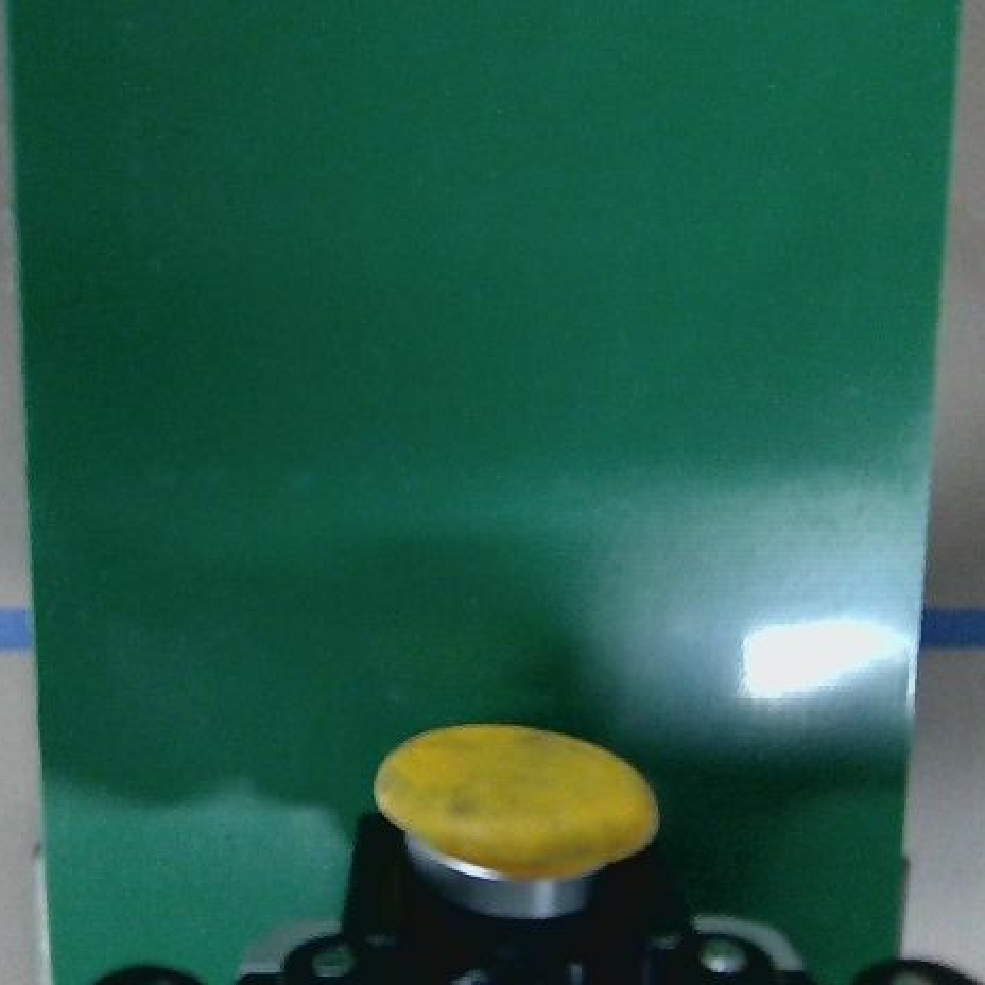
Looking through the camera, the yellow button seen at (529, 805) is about 14.2 centimeters away.
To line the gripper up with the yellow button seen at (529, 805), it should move 0.1 centimeters to the right and 1.7 centimeters up.
